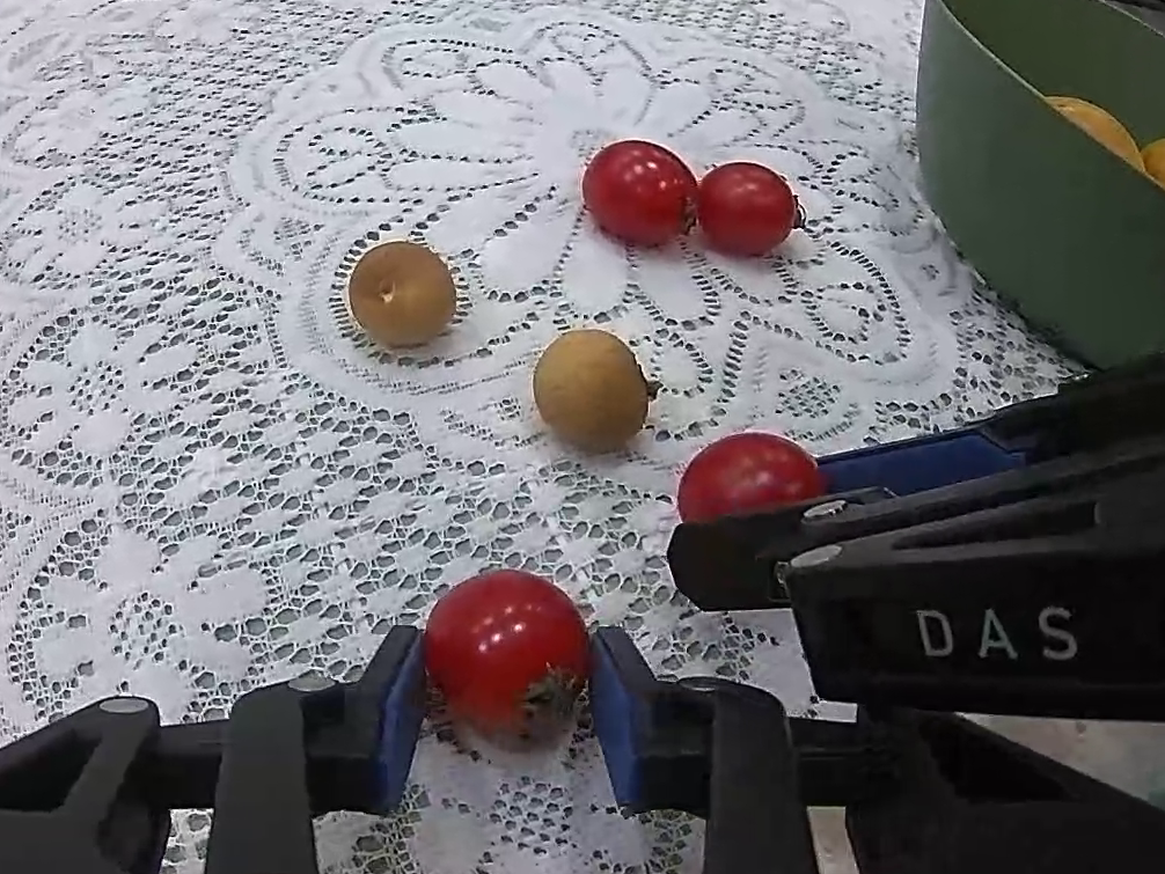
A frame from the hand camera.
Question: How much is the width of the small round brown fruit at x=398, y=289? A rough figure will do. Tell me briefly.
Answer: About 3 cm, judging by the image.

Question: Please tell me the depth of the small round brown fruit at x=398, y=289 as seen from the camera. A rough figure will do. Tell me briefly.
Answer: Estimated at 21 cm.

